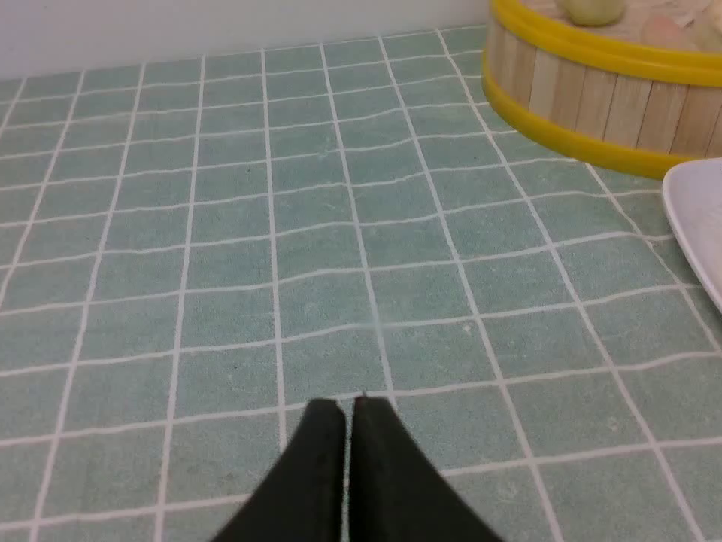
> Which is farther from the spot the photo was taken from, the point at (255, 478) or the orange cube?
not found
> Report the depth value at the plate. Use centimeters. Digits only.
36.0
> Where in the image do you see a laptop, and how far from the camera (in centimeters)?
can't see any laptop
